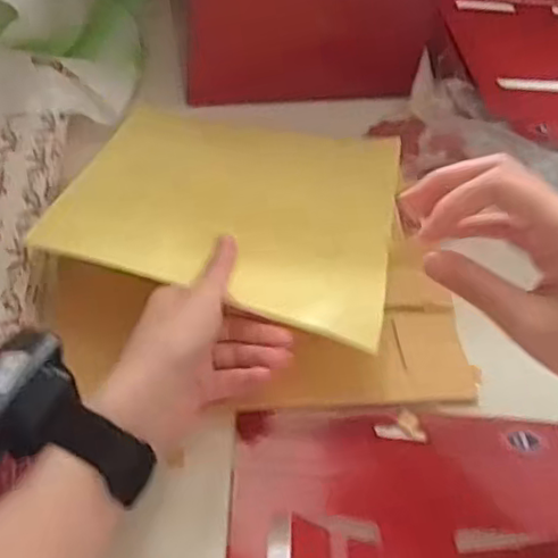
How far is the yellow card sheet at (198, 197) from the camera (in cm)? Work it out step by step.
Opposite edges: (31, 228), (381, 335)
Physical span ≈ 25.8 cm
Span in pixels = √((381 - 31)² + (335 - 228)²) = 366 px
Focal length ≈ 710 px
Distance = focal length × physical span / span in pixels = 710 × 25.8 / 366 = 50.0 cm
